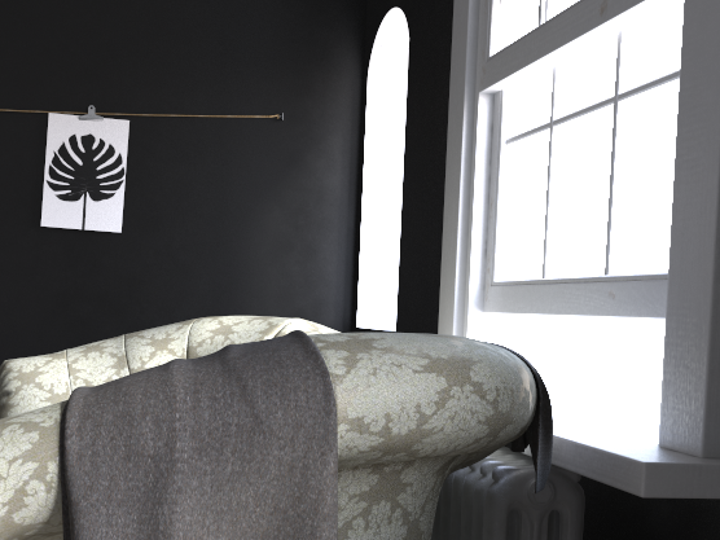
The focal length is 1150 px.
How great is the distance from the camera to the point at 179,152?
5914 millimetres

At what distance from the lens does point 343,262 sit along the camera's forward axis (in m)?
6.09

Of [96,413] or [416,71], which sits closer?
[96,413]

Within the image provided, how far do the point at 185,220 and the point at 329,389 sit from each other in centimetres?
433

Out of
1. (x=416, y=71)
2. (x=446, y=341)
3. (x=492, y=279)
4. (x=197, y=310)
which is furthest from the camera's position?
(x=197, y=310)

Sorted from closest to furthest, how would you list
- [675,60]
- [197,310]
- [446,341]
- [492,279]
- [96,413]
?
[96,413] → [446,341] → [675,60] → [492,279] → [197,310]

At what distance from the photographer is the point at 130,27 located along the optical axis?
19.3 ft

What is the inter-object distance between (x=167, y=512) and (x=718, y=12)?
58.0 inches

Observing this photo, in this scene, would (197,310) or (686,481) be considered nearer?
(686,481)

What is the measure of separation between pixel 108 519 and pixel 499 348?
0.78 meters

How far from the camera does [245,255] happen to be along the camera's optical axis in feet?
19.6

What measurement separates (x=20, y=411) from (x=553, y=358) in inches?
73.6

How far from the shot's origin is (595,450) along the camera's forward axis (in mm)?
2355

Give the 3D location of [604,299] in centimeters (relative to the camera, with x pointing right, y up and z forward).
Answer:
(61, -8, 293)

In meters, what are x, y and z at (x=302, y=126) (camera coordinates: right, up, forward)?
(-0.30, 0.74, 6.06)

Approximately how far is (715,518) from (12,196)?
422 centimetres

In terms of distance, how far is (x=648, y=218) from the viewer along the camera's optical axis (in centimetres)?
279

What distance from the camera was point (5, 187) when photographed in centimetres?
572

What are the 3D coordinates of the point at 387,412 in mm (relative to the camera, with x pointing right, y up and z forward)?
(42, -215, 1727)

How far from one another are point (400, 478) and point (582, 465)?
0.59 metres

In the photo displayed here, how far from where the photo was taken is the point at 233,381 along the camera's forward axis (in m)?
1.67

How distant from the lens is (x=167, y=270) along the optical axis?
19.3 feet

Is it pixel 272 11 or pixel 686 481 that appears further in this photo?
pixel 272 11
